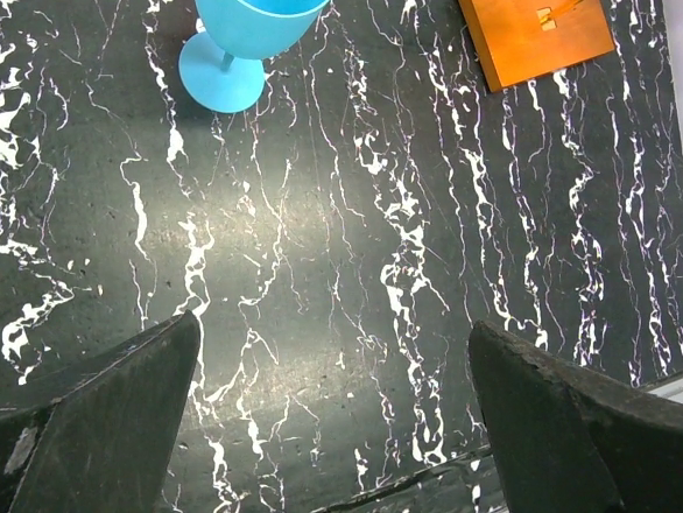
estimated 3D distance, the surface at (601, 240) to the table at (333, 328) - 15.5 inches
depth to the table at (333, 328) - 17.1 inches
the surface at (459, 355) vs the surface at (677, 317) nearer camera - the surface at (459, 355)
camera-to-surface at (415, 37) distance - 19.5 inches
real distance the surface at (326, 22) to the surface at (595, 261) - 17.2 inches
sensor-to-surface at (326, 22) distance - 17.8 inches
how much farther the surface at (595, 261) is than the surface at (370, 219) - 5.1 inches
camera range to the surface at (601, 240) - 23.4 inches
